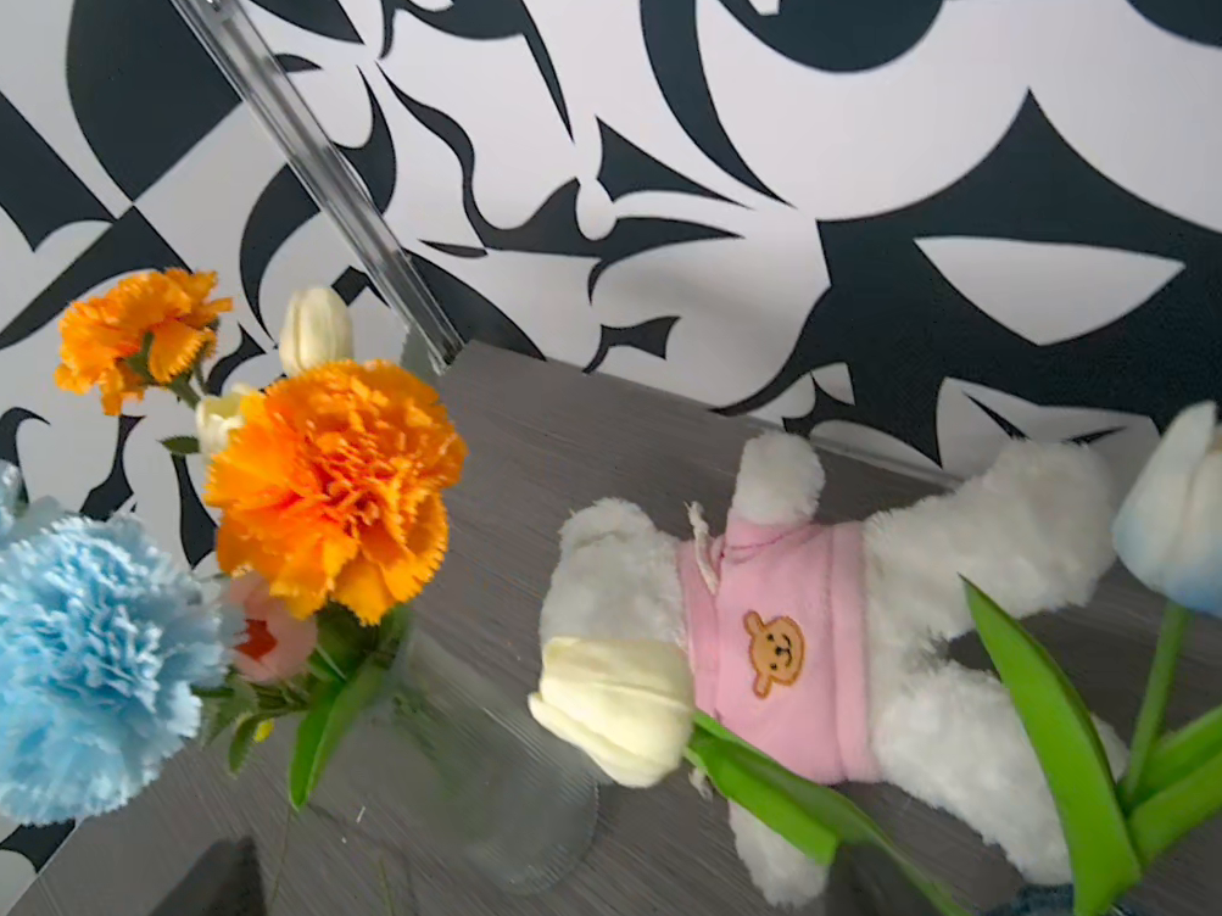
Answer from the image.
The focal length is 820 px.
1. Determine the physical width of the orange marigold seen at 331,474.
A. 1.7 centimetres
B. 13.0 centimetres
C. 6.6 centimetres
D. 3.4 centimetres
C
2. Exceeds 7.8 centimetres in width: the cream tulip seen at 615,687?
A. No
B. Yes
A
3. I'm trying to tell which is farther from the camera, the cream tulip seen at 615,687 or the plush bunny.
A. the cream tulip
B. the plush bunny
B
